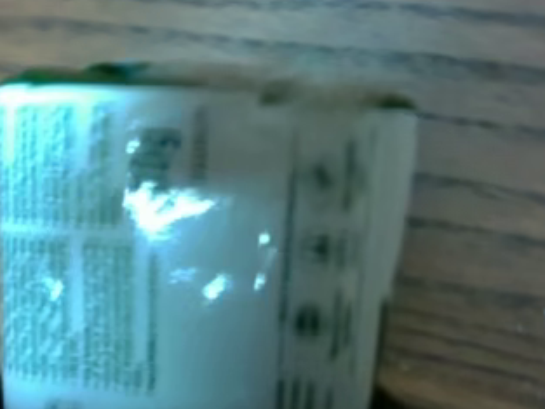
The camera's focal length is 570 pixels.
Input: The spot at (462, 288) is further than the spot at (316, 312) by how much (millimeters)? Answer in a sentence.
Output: Along the depth axis, the spot at (462, 288) lies beyond the spot at (316, 312) by 34 mm.
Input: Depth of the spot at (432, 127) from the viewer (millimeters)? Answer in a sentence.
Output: The spot at (432, 127) lies at roughly 99 mm from the camera.
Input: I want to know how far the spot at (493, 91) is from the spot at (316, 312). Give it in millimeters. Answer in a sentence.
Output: From the spot at (493, 91) to the spot at (316, 312) it is 54 mm.
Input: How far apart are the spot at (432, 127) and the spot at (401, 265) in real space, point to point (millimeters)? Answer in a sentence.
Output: The real-world distance between the spot at (432, 127) and the spot at (401, 265) is approximately 24 mm.
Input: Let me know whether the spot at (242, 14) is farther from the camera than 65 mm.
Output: Yes
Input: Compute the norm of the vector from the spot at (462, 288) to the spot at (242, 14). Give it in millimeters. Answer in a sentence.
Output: The spot at (242, 14) lies at a distance from the spot at (462, 288) of about 59 mm.
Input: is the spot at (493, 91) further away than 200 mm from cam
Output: No
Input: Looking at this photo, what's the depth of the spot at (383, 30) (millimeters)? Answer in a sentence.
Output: The spot at (383, 30) appears at a camera distance of 98 mm.
